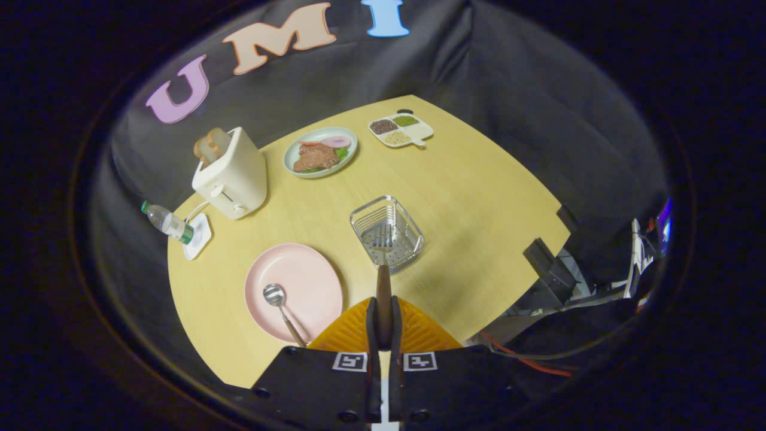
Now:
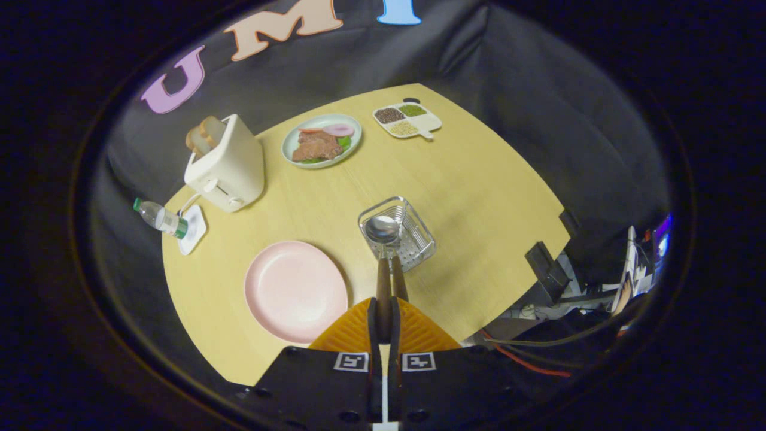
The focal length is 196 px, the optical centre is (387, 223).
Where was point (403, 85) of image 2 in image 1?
[397, 97]
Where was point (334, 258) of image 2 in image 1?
[330, 260]
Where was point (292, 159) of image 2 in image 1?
[293, 169]
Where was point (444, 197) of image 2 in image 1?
[437, 200]
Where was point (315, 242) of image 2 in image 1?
[313, 245]
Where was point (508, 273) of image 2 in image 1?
[507, 271]
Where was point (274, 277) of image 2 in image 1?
[274, 279]
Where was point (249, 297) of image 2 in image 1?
[249, 299]
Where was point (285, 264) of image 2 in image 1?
[284, 267]
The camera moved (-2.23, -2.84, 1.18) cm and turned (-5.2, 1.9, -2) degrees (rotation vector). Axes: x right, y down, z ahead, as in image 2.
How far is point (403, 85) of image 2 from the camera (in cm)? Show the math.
In image 1: (397, 97)
Lens distortion: too large to triangulate
Depth by eye ≈ 60.5 cm
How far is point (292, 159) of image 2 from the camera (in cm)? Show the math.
In image 1: (293, 169)
Lens distortion: too large to triangulate
Depth by eye ≈ 39.9 cm
